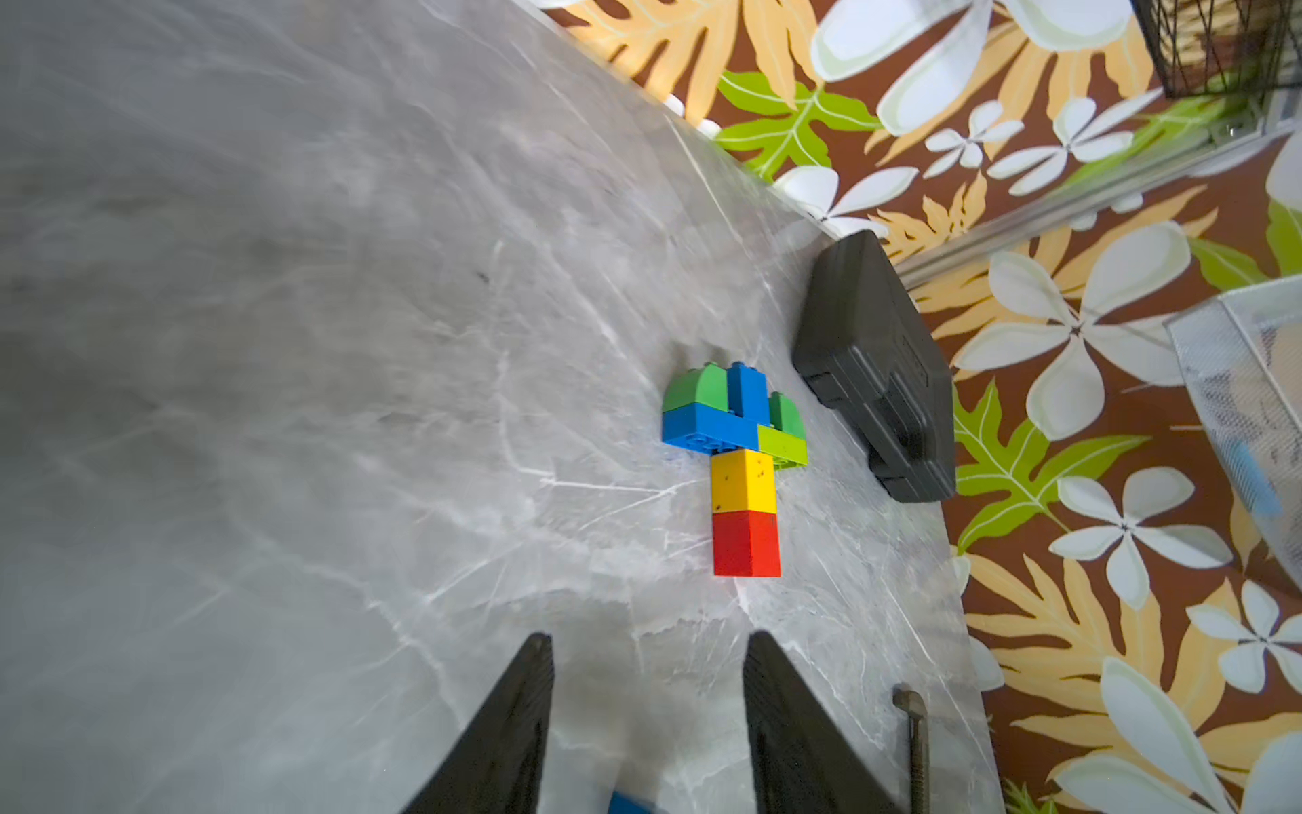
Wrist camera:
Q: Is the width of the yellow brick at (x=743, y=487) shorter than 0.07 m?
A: yep
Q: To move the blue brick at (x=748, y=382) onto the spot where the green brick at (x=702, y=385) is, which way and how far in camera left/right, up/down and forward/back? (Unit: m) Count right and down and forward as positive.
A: (-0.037, 0.003, -0.034)
